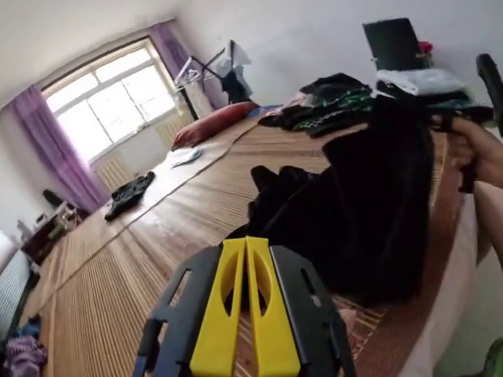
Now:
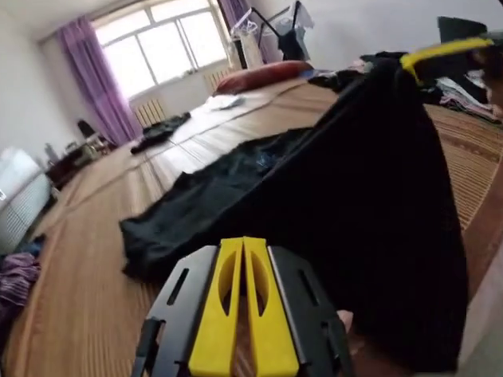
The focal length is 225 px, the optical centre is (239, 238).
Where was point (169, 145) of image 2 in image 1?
[143, 209]
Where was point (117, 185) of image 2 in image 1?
[102, 256]
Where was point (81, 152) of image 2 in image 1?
[54, 224]
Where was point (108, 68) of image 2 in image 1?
[65, 136]
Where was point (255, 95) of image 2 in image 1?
[212, 144]
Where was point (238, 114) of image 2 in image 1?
[201, 168]
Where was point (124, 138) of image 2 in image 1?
[93, 204]
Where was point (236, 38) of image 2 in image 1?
[181, 87]
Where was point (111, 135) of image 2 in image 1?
[79, 202]
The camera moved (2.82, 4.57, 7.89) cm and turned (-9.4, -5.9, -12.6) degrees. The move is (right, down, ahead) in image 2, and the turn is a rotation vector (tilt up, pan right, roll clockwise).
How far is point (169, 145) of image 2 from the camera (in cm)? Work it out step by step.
In image 1: (143, 209)
Lens distortion: too large to triangulate
Depth ≈ 125.0 cm
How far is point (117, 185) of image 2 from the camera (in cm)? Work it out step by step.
In image 1: (102, 256)
Lens distortion: too large to triangulate
Depth ≈ 106.1 cm
